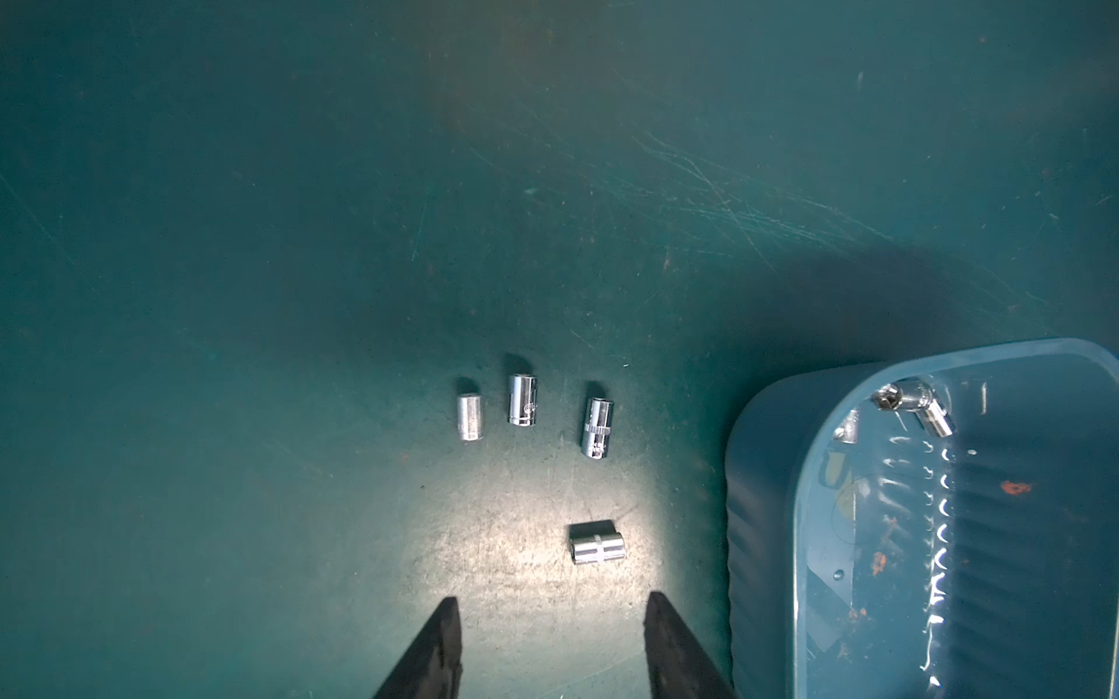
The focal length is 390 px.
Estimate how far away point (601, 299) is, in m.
0.184
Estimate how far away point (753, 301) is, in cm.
19.6
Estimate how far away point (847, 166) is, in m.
0.197
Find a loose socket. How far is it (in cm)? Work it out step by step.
Pixel: (597, 543)
Edges: (572, 553), (624, 543)
Span in pixels = √((624 − 572)² + (553 − 543)²) = 53 px
True span ≈ 2.5 cm
Depth = focal length × true span ÷ span in pixels = 390 × 2.5 ÷ 53 = 18.4 cm
